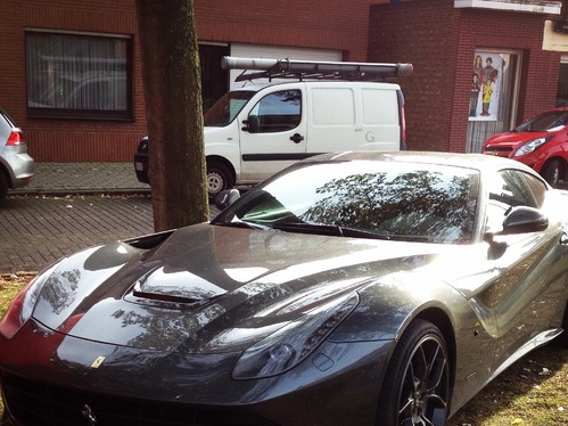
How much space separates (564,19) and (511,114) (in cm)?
311

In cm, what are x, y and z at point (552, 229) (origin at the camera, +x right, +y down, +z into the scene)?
(176, 11, 487)

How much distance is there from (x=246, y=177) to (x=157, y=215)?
7.22 metres

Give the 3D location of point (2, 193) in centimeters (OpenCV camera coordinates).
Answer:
(-424, -30, 1129)

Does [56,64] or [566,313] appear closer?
[566,313]

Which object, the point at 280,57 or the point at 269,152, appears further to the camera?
the point at 280,57

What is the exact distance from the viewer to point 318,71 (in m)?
14.2

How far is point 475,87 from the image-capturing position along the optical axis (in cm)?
2037

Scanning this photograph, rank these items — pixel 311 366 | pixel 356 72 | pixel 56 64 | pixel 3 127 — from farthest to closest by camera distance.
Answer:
pixel 56 64
pixel 356 72
pixel 3 127
pixel 311 366

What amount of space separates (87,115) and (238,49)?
415 cm

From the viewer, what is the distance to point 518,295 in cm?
426

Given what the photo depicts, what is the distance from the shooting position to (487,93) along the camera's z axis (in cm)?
2071

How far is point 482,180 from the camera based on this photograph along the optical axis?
4.42 meters

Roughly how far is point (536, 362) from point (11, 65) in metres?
14.4

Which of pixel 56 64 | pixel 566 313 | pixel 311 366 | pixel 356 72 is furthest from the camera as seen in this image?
pixel 56 64

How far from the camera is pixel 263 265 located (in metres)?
3.60

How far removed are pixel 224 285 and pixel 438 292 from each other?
0.99 metres

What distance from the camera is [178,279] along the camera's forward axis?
3.47 m

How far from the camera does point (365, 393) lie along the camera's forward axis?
2.90 meters

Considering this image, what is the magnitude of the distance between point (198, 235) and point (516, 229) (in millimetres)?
1784

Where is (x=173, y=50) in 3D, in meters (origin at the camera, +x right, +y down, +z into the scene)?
(-0.80, -1.18, 5.44)

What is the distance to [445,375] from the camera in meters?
3.50

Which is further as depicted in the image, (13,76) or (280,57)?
(280,57)
